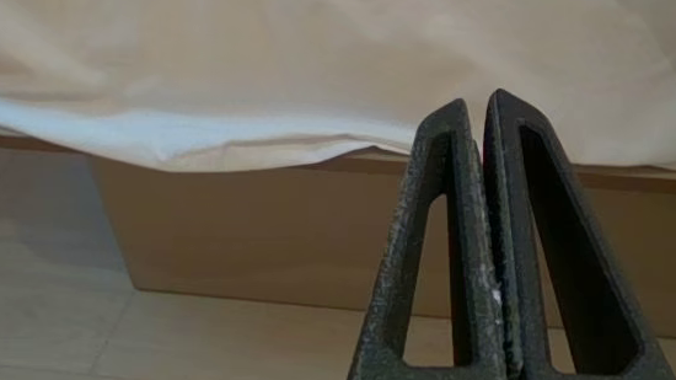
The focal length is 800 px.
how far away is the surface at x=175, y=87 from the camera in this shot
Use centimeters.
Looks like 75.2 cm.
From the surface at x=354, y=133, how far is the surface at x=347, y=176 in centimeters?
Around 13.0 cm.
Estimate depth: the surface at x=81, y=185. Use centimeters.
I'd say 121.4 cm.
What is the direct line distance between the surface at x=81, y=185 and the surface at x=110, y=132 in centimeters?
Around 47.3 cm, point to point.
